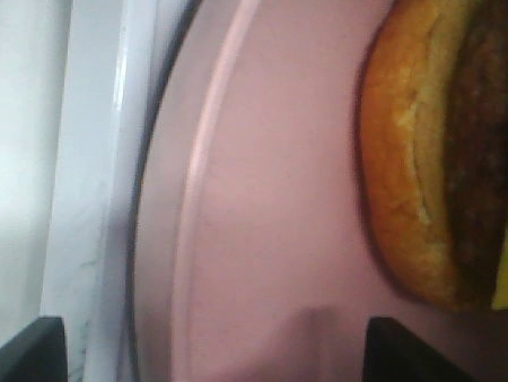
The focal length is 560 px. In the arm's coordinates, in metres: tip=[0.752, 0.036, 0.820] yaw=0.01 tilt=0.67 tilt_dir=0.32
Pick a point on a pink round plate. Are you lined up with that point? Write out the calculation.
Pink round plate: at (252, 243)
Spot straight below the gripper: (199, 344)
Error right in the image ≈ 0.018 m
Error up in the image ≈ 0.020 m
Image right, in the arm's axes = (cos(yaw), sin(yaw)) = (cos(0.01), sin(0.01)) = (1.000, 0.010)
Image up, in the arm's axes = (-sin(yaw), cos(yaw)) = (-0.010, 1.000)
Move = error right × image right + error up × image up = 0.018 × (1.000, 0.010) + 0.020 × (-0.010, 1.000) = (0.018, 0.020) m
Goal = tip + move = (0.752, 0.036) + (0.018, 0.020) = (0.770, 0.056) m
Distance to move = √(0.018² + 0.020²) = 0.027 m
Lined up (within 0.02 m)? 0.027 ≥ 0.02, so no
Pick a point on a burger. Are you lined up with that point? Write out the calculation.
Burger: at (472, 129)
Spot straight below the gripper: (199, 344)
Error right in the image ≈ 0.057 m
Error up in the image ≈ 0.047 m
Image right, in the arm's axes = (cos(yaw), sin(yaw)) = (cos(0.01), sin(0.01)) = (1.000, 0.010)
Image up, in the arm's axes = (-sin(yaw), cos(yaw)) = (-0.010, 1.000)
Move = error right × image right + error up × image up = 0.057 × (1.000, 0.010) + 0.047 × (-0.010, 1.000) = (0.057, 0.048) m
Goal = tip + move = (0.752, 0.036) + (0.057, 0.048) = (0.809, 0.084) m
Distance to move = √(0.057² + 0.048²) = 0.075 m
Lined up (within 0.02 m)? 0.075 ≥ 0.02, so no
